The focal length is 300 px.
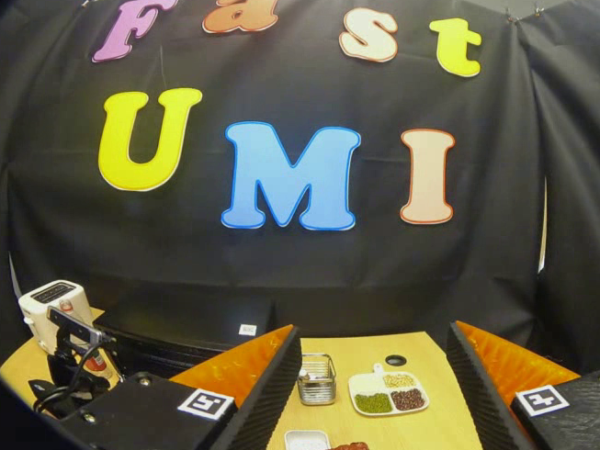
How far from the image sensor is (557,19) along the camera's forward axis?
42.9 cm

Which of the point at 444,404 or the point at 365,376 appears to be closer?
the point at 444,404

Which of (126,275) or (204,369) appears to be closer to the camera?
(204,369)

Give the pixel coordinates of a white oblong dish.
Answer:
(309, 441)

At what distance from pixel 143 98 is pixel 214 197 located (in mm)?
396

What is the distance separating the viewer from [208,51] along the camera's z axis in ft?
2.208

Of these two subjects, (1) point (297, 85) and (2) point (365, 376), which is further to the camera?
(1) point (297, 85)

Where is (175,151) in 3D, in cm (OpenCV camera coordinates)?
(-33.4, -20.4, 70.6)

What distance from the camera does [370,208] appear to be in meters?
0.749

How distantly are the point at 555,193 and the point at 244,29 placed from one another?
103.6cm

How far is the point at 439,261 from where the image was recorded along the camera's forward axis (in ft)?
2.523

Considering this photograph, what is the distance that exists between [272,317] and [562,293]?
76.1 cm

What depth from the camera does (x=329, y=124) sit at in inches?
28.15

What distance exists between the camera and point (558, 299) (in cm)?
55.3

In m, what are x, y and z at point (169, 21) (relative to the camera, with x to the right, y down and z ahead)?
(-0.472, -0.687, 0.648)

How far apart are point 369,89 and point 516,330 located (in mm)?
950

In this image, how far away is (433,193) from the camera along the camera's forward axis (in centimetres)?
74.1

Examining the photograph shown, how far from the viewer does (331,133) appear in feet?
2.359
